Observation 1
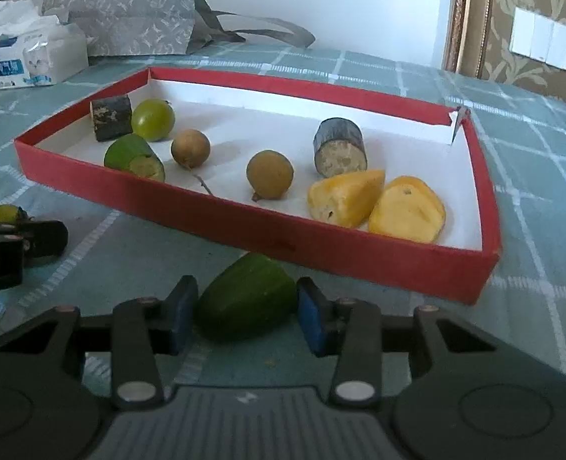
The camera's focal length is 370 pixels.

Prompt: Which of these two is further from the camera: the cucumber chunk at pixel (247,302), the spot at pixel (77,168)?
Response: The spot at pixel (77,168) is further.

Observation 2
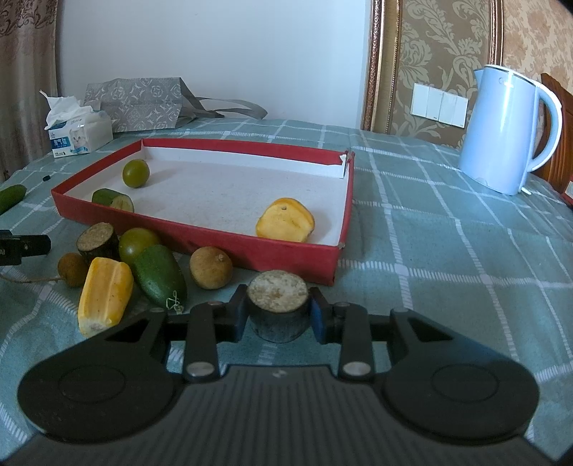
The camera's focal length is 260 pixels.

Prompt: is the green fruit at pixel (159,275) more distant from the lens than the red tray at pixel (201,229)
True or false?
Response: False

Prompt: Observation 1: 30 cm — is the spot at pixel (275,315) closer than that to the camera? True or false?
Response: True

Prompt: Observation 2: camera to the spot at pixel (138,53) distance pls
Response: Estimated at 70.2 cm.

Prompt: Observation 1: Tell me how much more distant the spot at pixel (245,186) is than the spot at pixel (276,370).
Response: Roughly 9.9 cm.

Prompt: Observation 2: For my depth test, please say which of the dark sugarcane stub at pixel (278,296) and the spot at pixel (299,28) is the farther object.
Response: The spot at pixel (299,28) lies farther out.

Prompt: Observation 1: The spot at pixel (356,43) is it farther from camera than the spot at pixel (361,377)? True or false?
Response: True

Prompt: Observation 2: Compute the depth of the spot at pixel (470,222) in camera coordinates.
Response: I'd estimate 27.1 cm.

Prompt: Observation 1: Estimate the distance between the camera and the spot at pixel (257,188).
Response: Maybe 22.7 cm.

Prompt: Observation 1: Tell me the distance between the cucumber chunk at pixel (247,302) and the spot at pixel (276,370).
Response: About 3.7 cm apart.

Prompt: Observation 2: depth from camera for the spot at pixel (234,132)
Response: 50.7 cm, roughly.

